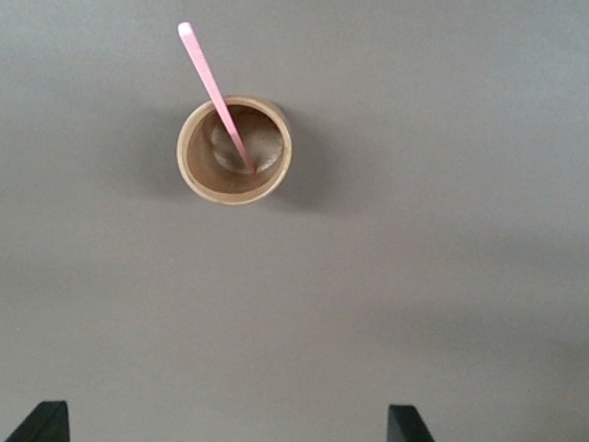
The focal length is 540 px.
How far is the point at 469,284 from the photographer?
0.543 m

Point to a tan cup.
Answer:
(234, 151)

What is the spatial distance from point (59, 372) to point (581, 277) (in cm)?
54.8

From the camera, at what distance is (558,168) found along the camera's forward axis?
20.30 inches

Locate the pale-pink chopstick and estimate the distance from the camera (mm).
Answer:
(216,97), 368 mm

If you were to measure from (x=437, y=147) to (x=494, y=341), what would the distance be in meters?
0.208

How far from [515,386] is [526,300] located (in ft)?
0.314

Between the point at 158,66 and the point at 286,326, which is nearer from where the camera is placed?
the point at 158,66

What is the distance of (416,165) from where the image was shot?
0.517 m

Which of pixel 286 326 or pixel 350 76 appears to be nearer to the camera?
pixel 350 76

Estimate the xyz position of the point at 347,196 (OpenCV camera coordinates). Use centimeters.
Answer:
(5.1, -2.4, 52.5)

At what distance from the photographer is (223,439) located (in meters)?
0.590

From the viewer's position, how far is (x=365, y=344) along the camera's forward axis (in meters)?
0.560

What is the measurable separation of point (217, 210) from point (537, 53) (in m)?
0.327

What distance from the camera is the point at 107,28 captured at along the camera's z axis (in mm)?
492

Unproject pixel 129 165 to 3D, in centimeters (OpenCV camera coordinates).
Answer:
(-16.1, -5.4, 52.1)

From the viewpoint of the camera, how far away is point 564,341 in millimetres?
556

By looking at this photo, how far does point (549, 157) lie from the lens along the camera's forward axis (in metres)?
0.513

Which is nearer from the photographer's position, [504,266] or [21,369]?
[504,266]
